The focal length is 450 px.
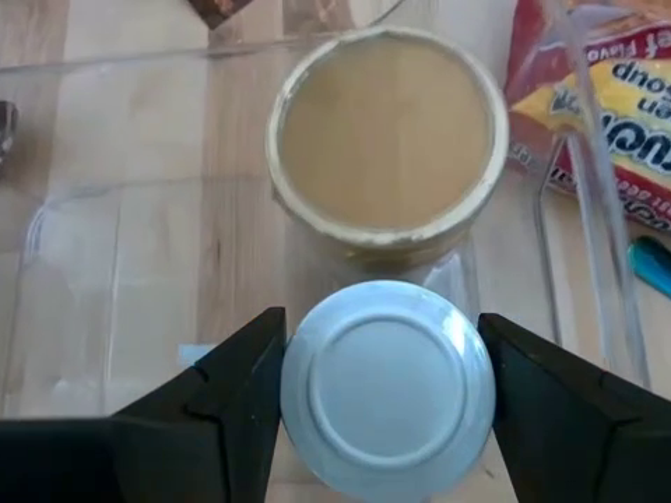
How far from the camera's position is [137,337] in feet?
0.73

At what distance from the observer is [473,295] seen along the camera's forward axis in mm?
210

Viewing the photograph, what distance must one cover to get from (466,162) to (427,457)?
0.07 metres

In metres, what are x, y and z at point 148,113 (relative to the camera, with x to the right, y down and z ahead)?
(-0.104, -0.077, 0.254)

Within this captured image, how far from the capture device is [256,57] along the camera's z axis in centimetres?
25.5

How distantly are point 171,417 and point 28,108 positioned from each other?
0.28 meters

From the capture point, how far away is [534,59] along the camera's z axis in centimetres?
20.0

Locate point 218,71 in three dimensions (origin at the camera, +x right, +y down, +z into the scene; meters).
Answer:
(-0.066, -0.101, 0.255)

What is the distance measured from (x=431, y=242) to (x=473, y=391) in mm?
35

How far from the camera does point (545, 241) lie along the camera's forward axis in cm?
21.2

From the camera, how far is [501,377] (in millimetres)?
89

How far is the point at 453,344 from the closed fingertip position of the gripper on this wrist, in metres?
0.02

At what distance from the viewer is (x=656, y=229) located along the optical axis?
0.672 feet

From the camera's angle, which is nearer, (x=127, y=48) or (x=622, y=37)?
(x=622, y=37)

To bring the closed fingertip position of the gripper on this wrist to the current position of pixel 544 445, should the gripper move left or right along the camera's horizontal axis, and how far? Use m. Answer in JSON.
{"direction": "right", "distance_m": 0.023}

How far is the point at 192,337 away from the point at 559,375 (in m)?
0.18

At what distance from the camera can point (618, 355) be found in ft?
0.65

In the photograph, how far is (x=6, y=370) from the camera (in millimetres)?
226

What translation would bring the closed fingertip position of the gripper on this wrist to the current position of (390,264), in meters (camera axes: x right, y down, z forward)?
(0.002, -0.016, 0.009)

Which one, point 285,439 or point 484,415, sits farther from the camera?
point 285,439

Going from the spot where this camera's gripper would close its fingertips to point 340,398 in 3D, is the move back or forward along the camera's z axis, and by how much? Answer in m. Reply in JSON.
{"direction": "back", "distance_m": 0.021}

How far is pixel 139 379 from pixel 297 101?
6.54 inches

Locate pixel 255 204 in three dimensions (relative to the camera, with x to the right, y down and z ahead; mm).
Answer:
(-41, -24, 233)

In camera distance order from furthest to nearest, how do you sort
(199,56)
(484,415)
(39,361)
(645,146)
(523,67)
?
(199,56) → (39,361) → (523,67) → (645,146) → (484,415)

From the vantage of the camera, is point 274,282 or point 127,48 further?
point 127,48

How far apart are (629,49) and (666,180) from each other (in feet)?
0.19

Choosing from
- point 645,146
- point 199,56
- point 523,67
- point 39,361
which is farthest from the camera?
point 199,56
